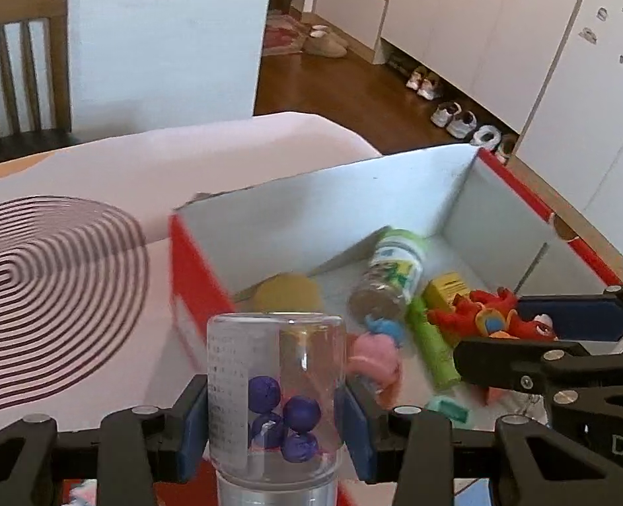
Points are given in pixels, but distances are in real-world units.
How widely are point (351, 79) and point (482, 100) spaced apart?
0.72m

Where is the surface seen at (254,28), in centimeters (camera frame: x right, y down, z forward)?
(-14.5, -60.7, 123.5)

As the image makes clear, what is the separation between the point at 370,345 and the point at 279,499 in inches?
8.37

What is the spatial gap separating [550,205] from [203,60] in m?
1.53

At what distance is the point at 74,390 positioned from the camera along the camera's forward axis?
0.986 ft

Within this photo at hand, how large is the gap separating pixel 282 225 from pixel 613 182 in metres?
1.81

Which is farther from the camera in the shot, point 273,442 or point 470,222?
point 470,222

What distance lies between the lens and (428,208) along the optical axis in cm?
44.6

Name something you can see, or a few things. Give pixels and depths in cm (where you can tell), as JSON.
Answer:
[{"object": "red-and-white box", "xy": [472, 197], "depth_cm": 44.5}, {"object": "cloth-covered table", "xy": [15, 265], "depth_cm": 34.5}, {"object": "green tube", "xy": [431, 343]}, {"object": "pink toy", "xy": [376, 358], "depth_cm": 32.5}]

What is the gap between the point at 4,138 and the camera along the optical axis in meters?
1.00

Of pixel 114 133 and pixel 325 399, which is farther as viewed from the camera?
pixel 114 133

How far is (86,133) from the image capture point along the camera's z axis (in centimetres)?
115.7

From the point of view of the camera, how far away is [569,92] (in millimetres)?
1719

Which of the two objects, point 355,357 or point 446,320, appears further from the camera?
point 355,357

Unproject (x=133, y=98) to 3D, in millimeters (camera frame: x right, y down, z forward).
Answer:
(-453, -404, 1176)

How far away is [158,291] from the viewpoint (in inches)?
14.65

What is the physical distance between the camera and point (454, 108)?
2.26 m

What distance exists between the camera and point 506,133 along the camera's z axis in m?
2.12
